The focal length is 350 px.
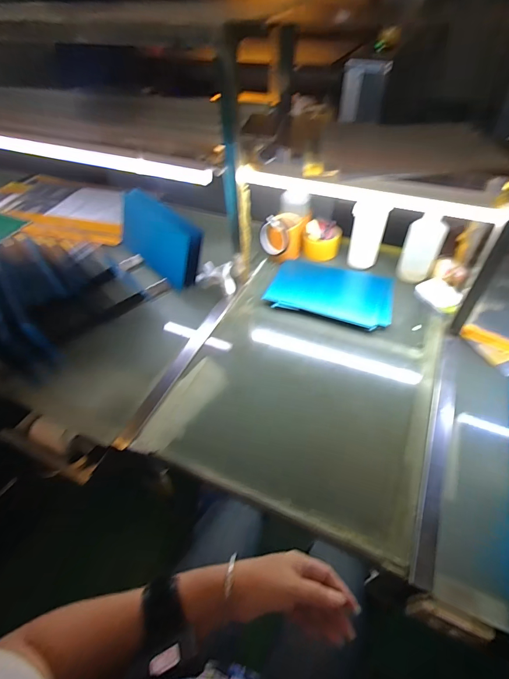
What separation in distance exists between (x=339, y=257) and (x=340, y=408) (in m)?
0.466

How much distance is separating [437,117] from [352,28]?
91.0 centimetres

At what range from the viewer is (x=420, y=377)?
2.257 feet

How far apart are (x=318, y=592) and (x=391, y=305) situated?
606 millimetres

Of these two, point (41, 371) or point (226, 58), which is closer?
point (226, 58)

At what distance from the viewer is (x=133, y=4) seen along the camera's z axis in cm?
159.2

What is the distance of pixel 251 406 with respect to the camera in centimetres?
66.0

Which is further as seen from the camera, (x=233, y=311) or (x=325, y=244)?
(x=325, y=244)

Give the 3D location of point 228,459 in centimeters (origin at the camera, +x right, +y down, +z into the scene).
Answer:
(-4.6, 20.8, 60.1)

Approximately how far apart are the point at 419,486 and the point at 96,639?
18.26 inches

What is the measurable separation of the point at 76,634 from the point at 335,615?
0.862 ft

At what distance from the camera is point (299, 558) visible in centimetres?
40.2

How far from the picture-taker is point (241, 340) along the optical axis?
751 mm

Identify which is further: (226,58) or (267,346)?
(267,346)

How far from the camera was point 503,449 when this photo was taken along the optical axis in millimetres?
586

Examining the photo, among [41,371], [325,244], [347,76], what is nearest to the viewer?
[41,371]

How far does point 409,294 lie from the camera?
0.824 metres

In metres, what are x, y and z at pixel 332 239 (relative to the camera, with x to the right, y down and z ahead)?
(0.209, -0.270, 0.930)

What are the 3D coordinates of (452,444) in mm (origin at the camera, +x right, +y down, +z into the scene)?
(338, 178, 591)

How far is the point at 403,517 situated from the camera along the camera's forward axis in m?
0.518

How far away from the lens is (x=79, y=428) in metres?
0.694

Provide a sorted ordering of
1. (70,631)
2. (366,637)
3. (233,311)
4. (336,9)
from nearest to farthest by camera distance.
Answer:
(70,631)
(366,637)
(233,311)
(336,9)

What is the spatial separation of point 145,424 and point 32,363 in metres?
0.260
